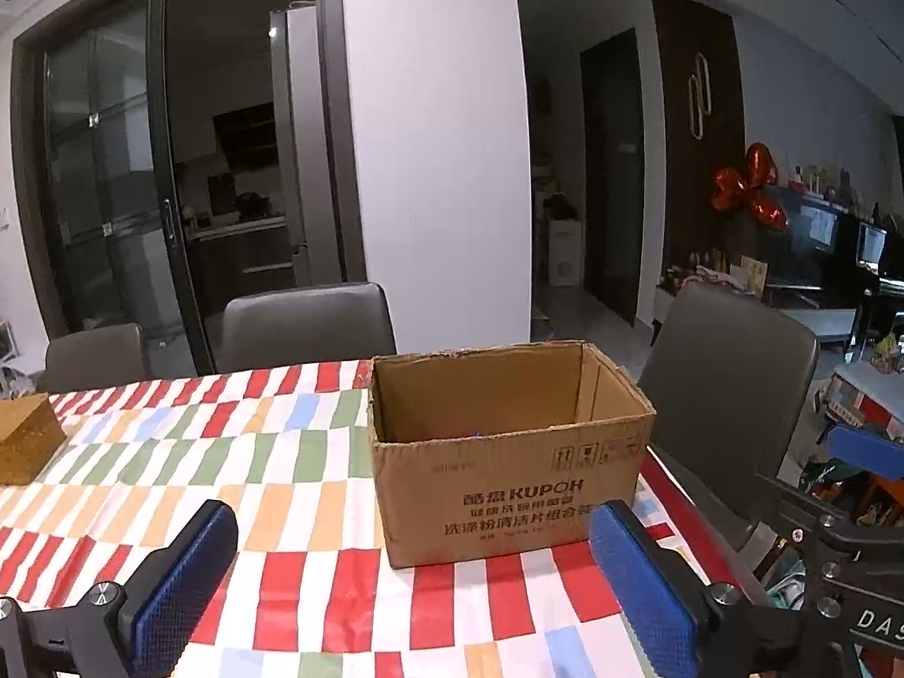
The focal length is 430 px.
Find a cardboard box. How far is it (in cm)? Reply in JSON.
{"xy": [508, 457], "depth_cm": 30.5}
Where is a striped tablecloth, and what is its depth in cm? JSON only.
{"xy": [307, 605], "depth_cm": 33.4}
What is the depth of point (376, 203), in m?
1.328
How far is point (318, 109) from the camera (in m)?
1.258
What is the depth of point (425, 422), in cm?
45.3
